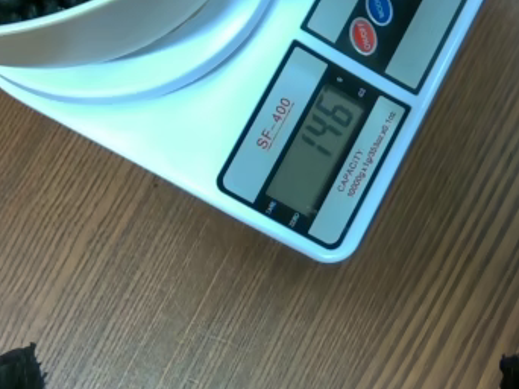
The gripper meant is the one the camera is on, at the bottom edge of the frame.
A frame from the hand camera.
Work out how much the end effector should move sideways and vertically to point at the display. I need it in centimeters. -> right 2.0 cm, then up 1.5 cm
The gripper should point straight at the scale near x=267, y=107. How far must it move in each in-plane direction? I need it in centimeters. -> left 0.6 cm, then up 2.0 cm
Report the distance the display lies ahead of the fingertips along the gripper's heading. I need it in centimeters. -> 12.5 cm
